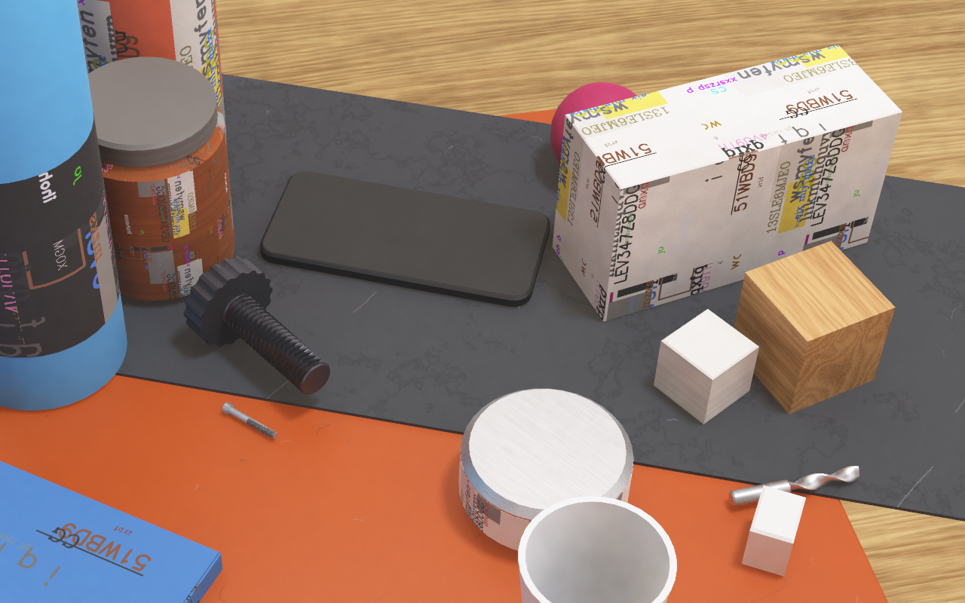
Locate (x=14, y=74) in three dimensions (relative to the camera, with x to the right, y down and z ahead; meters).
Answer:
(-0.203, -0.098, 0.752)

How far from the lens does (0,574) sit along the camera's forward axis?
81.2 centimetres

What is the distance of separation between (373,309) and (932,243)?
1.085ft

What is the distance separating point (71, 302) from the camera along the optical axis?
857 mm

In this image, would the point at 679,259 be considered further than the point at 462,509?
Yes

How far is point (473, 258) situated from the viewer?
98.0 cm

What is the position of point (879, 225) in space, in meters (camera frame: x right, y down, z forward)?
(0.234, -0.045, 1.026)

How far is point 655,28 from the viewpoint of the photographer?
2.252 meters

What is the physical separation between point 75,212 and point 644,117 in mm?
305

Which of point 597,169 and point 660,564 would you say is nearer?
point 660,564

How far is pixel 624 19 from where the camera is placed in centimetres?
226.3

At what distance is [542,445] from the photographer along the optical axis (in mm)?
850

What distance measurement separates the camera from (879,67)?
221.2cm

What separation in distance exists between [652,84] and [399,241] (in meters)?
1.231

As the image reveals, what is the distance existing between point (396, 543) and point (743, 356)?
0.204 meters

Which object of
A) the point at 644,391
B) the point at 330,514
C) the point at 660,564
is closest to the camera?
the point at 660,564

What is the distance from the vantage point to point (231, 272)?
2.985 feet
